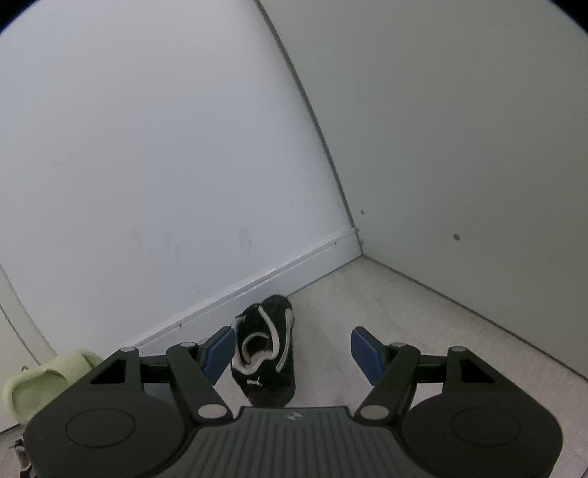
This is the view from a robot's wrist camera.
Now find how far the low skirting board located at (279, 276) is from the white wall located at (165, 147). Report lengths in centimetres. Say it as you would aloud.

Thirty-three centimetres.

Estimate the camera's range to the spot at (521, 335). Report lengths in centimetres. Say it as you would aloud.

Twenty-five centimetres.

Camera-to-spot at (478, 77) range? Report lengths in centimetres. Say it as you would aloud.

Eighteen centimetres.

Distance from camera to the low skirting board located at (279, 276): does it exceed 30 centimetres?

Yes.

What's the z-distance of the white wall located at (165, 147) from the camera? Report lengths in centimetres. Say it as you would aloud.

Forty centimetres.

Estimate the camera's range to the spot at (245, 412). Report lengths in centimetres. Say it as you would aloud.

Six centimetres.

